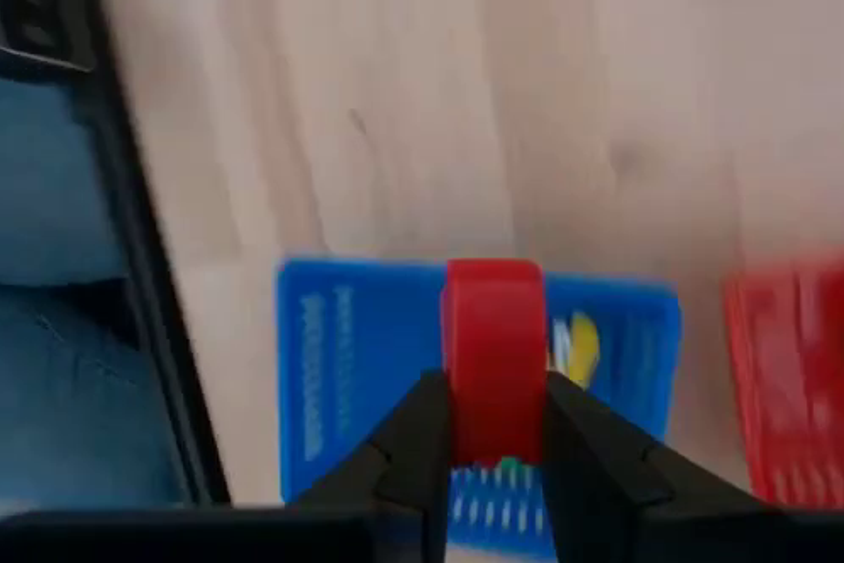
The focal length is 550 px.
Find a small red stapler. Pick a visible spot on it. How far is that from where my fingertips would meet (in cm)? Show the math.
Where the fingertips would meet: at (498, 397), depth ≈ 10.9 cm
Small red stapler: at (495, 355), depth ≈ 9.5 cm
Ahead = object depth − fingertip depth = 9.5 − 10.9 = -1.4 cm
Right of the fingertips ≈ -0.2 cm
Down from the fingertips ≈ -1.0 cm
Total distance = √(ahead² + right² + down²) = √((-1.4)² + (-0.2)² + (-1.0)²) = 1.7 cm
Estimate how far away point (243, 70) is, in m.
0.265
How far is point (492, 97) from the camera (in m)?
0.240
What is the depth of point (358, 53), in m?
0.250
